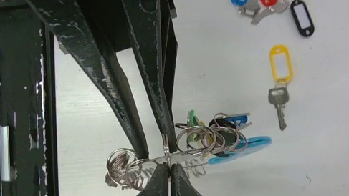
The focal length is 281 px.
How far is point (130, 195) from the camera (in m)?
0.342
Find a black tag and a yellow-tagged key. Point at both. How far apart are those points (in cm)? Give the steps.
Black tag: at (302, 17), depth ≈ 34.0 cm
Yellow-tagged key: at (279, 65), depth ≈ 34.1 cm
Offset in the image plane ≈ 6.6 cm
Depth offset = 34.1 − 34.0 = 0.1 cm
Straight-line distance = √(offset in the image plane² + depth offset²) = √(6.6² + 0.1²) = 6.6 cm
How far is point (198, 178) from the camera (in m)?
0.339
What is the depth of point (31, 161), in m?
0.350
